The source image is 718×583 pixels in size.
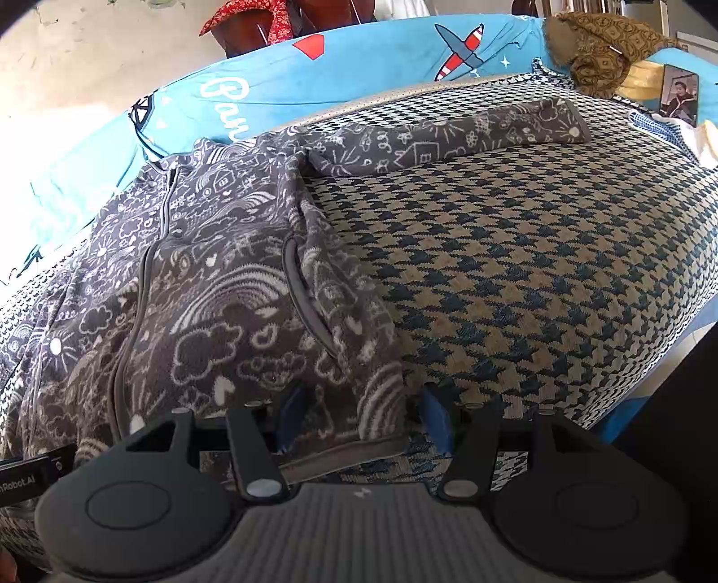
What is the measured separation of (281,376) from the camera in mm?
166

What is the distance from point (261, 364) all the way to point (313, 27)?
4.553 feet

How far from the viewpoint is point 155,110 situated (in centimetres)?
42.8

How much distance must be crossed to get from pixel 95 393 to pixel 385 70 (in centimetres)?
65.4

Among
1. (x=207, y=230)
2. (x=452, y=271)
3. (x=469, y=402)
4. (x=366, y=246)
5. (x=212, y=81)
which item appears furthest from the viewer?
(x=212, y=81)

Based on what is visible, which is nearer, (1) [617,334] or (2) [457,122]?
(1) [617,334]

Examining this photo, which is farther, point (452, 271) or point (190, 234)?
point (190, 234)

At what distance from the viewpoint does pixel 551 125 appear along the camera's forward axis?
314 millimetres

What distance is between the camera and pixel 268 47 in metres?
0.451

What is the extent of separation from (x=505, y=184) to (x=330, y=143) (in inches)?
7.89

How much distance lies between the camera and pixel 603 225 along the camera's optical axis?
0.681 ft

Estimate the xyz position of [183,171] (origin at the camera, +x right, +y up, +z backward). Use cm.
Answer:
(-27.3, 21.5, -43.1)

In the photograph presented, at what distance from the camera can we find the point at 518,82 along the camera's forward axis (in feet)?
1.810

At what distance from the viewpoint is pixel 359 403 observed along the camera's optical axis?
148mm

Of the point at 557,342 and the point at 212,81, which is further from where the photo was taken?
the point at 212,81

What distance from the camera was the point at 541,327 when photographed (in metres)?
0.176

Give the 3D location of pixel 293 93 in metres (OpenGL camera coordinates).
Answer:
(-0.119, 0.384, -0.490)

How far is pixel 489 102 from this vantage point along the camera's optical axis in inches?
16.89

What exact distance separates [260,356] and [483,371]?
11.9cm

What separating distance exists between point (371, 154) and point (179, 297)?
9.54 inches

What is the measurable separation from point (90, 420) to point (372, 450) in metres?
0.185

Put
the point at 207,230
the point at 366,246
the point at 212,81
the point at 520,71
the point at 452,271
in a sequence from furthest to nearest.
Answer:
the point at 520,71 → the point at 212,81 → the point at 207,230 → the point at 366,246 → the point at 452,271

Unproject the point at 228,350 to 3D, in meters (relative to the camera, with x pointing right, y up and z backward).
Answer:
(-0.071, -0.021, -0.168)
